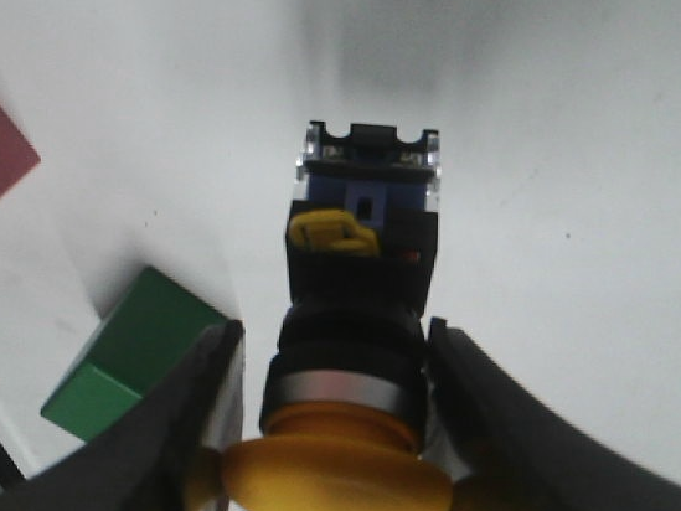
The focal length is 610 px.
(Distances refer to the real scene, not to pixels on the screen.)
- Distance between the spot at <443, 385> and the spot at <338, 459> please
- approx. 1.1in
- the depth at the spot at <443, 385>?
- approx. 4.0in
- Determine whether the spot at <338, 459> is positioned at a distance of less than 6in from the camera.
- yes
